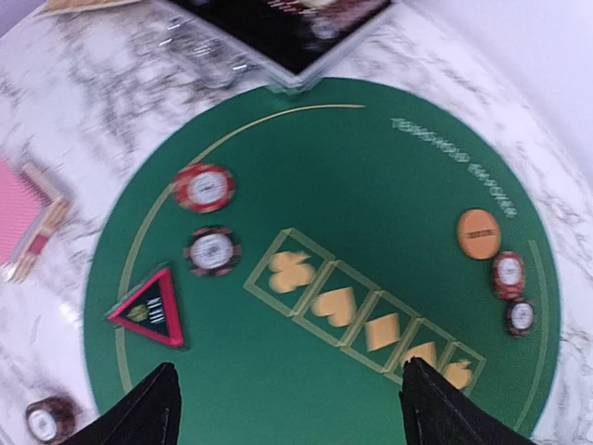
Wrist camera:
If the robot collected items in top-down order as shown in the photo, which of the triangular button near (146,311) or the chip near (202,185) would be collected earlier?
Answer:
The chip.
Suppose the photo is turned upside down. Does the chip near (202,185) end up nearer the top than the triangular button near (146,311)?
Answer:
No.
